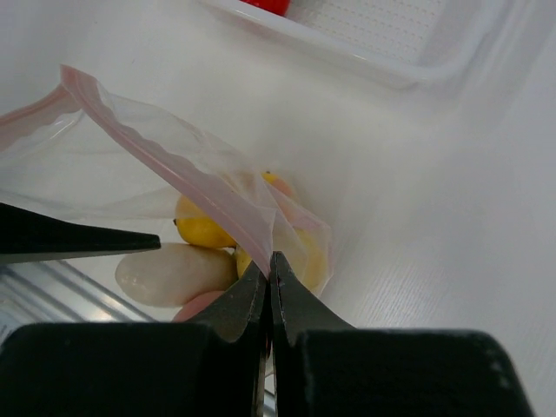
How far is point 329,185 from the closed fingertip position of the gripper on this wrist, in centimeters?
25.6

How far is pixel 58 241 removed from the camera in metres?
0.111

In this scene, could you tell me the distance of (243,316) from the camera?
8.0cm

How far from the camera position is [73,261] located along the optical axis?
0.432m

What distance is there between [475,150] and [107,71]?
47.3 centimetres

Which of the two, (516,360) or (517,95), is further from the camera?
(517,95)

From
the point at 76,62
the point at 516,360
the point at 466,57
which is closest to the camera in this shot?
the point at 466,57

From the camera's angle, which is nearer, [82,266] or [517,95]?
[517,95]

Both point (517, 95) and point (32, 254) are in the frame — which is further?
point (517, 95)

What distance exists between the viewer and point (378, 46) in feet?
1.307

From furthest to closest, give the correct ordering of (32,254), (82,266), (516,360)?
(82,266)
(516,360)
(32,254)

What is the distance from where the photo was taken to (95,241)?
123mm

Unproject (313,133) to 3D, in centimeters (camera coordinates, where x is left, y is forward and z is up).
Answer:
(-4.2, 40.2, 9.2)

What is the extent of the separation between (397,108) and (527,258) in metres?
0.212

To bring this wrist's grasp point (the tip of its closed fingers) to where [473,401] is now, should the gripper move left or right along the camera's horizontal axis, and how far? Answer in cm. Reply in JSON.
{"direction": "right", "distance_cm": 2.1}

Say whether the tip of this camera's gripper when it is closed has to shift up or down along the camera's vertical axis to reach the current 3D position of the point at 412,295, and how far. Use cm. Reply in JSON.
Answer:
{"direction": "down", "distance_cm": 7.1}

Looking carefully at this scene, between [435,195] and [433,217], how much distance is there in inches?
0.99

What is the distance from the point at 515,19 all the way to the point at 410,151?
0.191 m

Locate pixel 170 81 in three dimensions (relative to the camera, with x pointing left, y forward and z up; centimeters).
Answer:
(13.9, 43.9, 16.9)

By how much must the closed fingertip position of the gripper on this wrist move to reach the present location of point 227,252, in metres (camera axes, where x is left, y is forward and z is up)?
(0.045, 0.180, -0.019)

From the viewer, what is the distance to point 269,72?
1.374 ft

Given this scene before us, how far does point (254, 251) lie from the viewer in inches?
5.14

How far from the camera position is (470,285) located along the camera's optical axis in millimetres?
357

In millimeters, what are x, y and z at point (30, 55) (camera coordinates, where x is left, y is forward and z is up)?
(353, 480, 223)

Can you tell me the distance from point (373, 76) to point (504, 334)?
0.311 m

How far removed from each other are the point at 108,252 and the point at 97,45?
17.78 inches

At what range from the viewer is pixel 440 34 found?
38.8 centimetres
